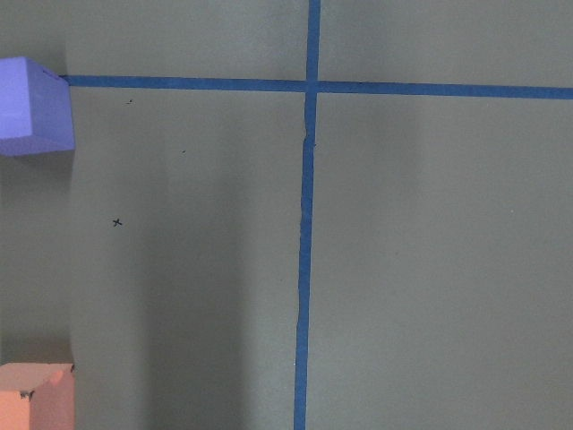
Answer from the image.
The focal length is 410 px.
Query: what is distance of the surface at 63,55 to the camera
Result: about 364 mm
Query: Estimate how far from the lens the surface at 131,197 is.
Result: about 362 mm
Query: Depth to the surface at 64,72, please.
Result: about 363 mm
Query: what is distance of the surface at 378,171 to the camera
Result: about 359 mm
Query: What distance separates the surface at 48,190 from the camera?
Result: about 362 mm
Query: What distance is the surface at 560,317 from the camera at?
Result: about 357 mm
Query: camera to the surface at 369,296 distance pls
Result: about 359 mm
